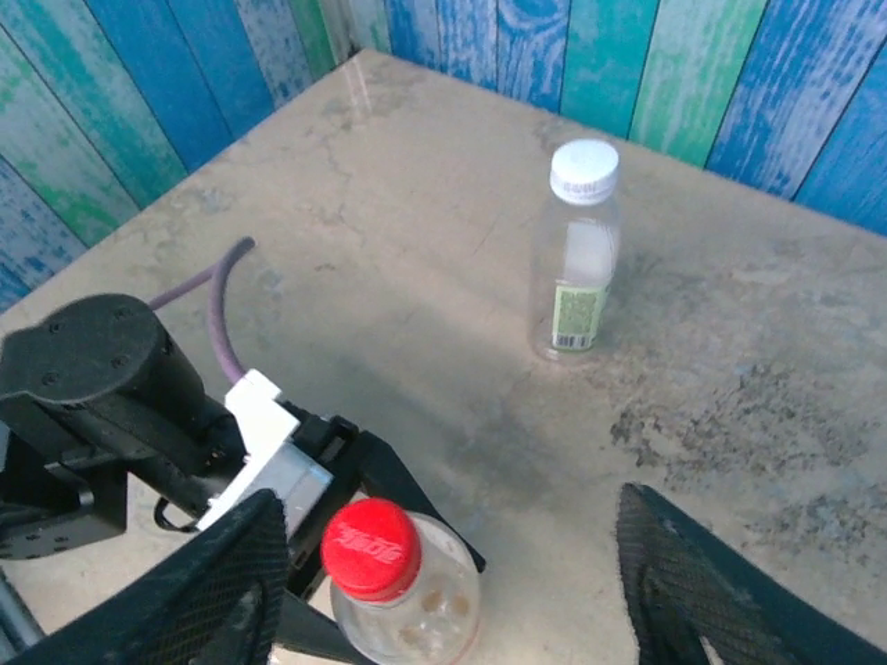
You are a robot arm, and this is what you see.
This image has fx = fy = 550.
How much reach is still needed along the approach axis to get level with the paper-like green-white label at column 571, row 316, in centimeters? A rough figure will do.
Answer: Looks like 29 centimeters.
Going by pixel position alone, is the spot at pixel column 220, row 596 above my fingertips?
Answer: No.
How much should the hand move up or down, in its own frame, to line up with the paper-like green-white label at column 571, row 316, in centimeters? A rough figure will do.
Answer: Move the gripper 11 centimeters down.
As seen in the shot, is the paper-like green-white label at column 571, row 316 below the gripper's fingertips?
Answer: No.
